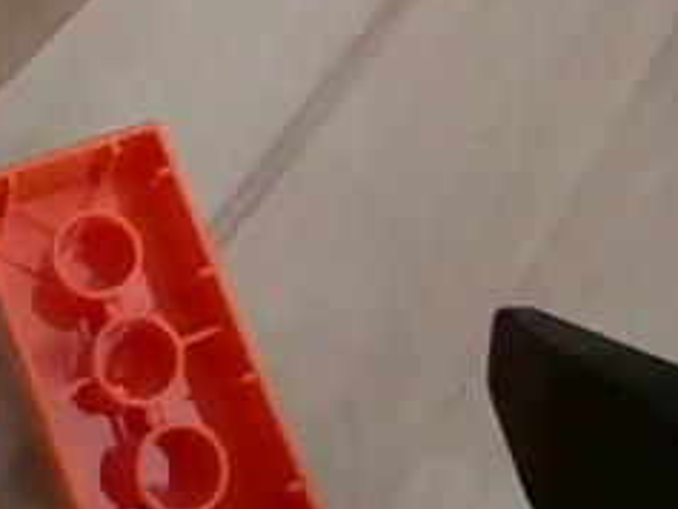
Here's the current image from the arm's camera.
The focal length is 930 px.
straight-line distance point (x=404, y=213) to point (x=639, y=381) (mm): 88
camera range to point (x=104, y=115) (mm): 157
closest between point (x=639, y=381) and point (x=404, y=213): point (x=639, y=381)
